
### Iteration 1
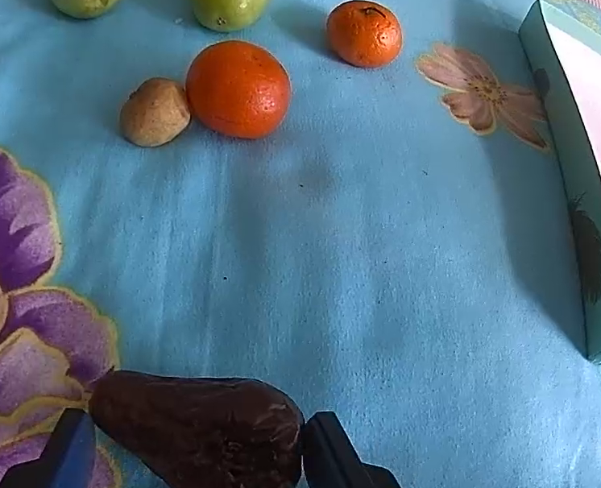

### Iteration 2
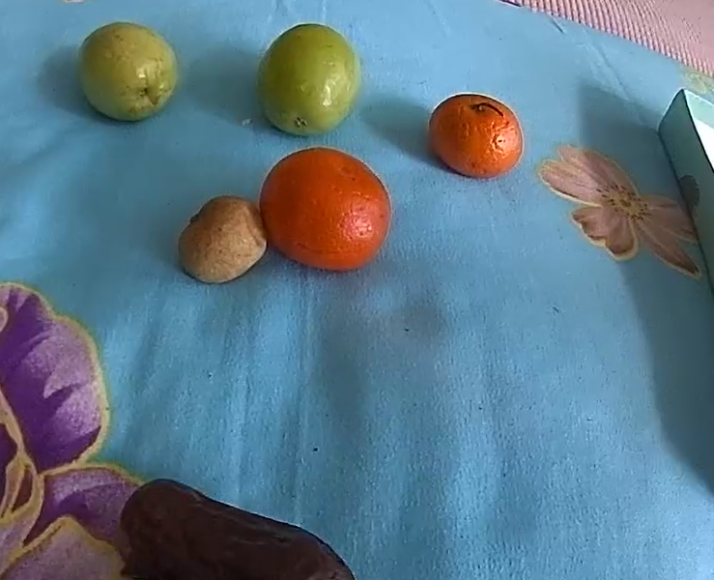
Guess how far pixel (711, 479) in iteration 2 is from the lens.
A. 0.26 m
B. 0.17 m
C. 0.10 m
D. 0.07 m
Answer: B.
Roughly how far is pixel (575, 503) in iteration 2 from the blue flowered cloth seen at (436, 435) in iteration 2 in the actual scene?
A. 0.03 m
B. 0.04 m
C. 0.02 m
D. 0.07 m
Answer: B.
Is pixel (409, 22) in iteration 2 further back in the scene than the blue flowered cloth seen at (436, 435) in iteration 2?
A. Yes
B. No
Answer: A.
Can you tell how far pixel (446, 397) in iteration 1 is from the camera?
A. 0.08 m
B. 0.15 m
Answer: B.
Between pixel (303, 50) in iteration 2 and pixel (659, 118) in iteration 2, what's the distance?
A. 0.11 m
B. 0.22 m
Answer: B.
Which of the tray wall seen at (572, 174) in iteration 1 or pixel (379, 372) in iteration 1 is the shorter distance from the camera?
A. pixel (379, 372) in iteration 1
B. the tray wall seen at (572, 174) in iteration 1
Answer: A.
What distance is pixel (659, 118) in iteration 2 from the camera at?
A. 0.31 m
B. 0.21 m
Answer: A.
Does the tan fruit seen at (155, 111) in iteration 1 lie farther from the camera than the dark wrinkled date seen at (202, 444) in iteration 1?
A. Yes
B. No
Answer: A.
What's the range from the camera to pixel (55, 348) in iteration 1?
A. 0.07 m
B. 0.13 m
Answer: B.
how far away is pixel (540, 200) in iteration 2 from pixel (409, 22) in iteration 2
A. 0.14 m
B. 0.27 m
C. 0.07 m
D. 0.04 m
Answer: A.
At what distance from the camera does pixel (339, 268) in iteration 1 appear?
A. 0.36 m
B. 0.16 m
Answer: B.
